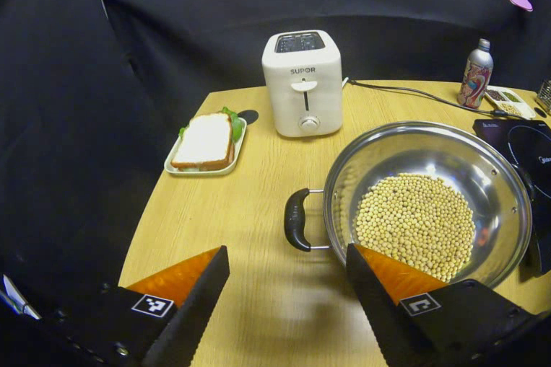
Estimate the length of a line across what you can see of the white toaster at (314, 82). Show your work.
Physical size ≈ 11.1 cm
Opposite edges: (267, 87), (342, 80)
Size in pixels = √((342 − 267)² + (87 − 80)²) = 75 px
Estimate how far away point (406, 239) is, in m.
0.236
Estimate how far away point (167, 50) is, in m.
0.498
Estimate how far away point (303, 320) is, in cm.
18.5
